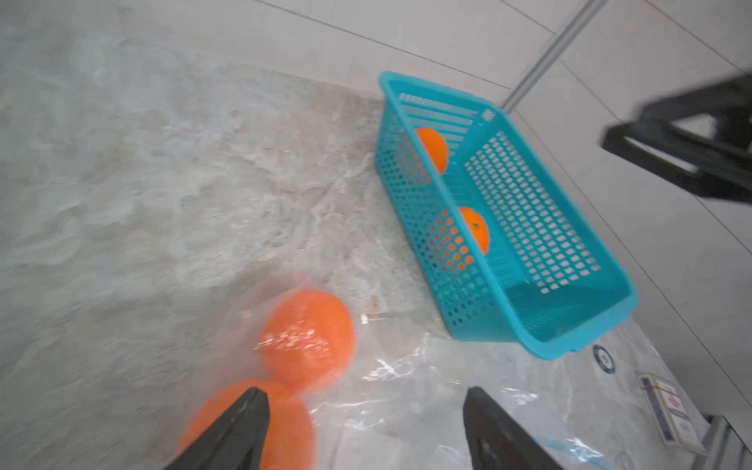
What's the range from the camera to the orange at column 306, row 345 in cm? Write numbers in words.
Nineteen centimetres
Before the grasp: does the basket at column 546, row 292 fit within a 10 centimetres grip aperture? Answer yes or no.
No
